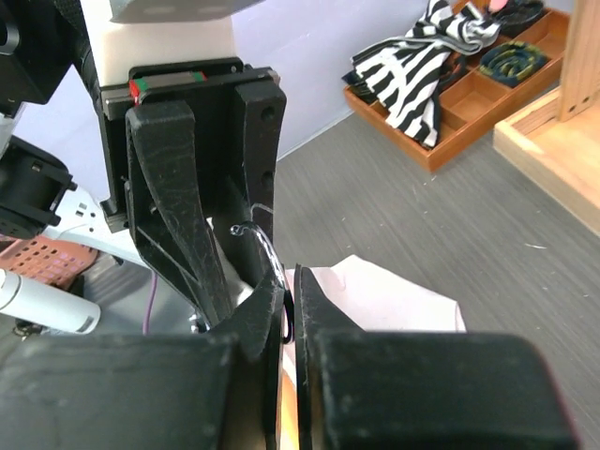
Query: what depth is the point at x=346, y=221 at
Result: That's 65.0 centimetres.
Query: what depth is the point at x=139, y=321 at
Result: That's 73.3 centimetres.
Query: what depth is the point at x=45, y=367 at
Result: That's 3.3 centimetres.
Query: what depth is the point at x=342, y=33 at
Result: That's 70.1 centimetres.
